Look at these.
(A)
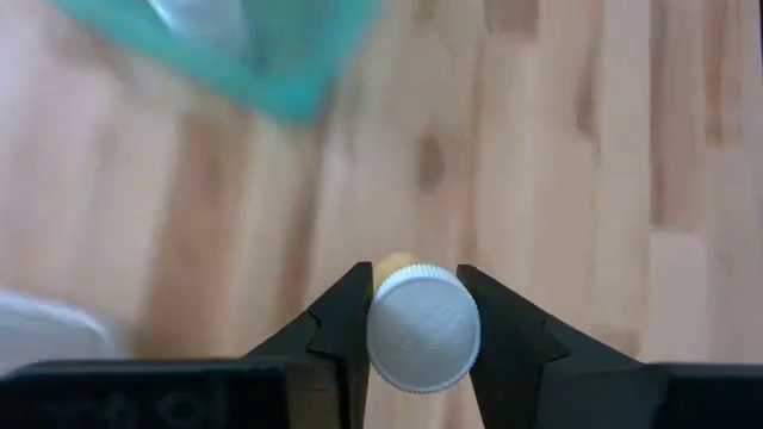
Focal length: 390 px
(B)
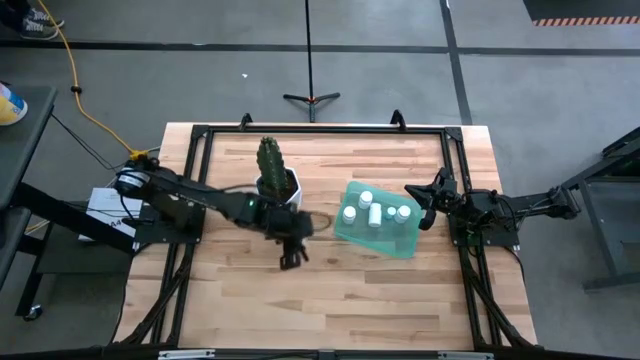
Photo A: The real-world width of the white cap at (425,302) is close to 0.025 metres.
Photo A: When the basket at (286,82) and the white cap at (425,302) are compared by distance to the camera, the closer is the white cap.
